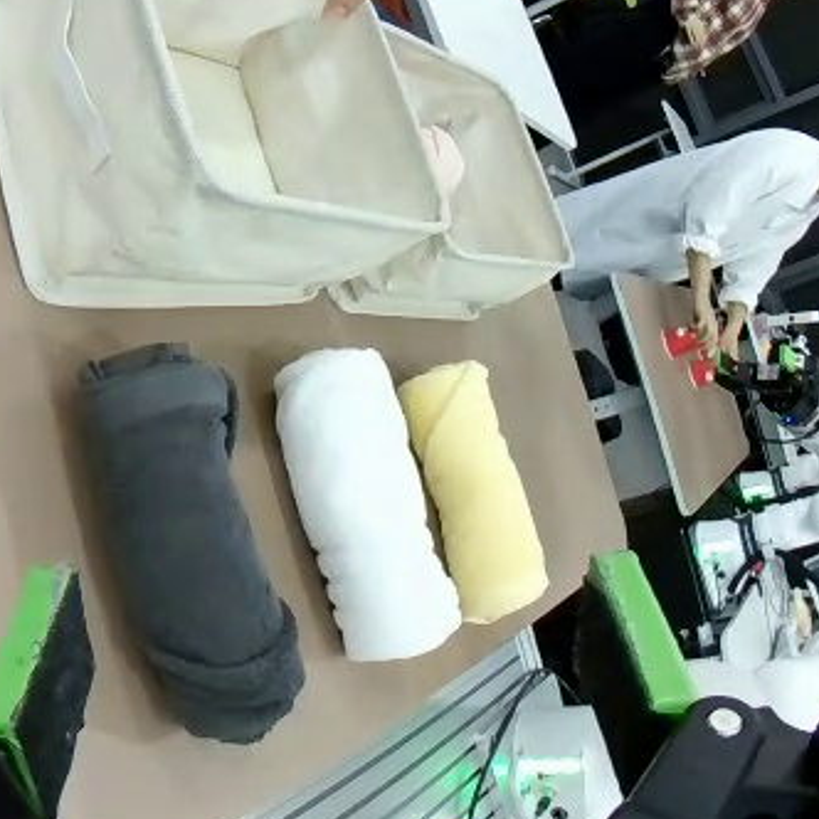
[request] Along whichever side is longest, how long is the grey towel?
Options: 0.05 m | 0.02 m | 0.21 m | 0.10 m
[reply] 0.21 m
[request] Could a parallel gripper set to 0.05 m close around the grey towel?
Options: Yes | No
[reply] No
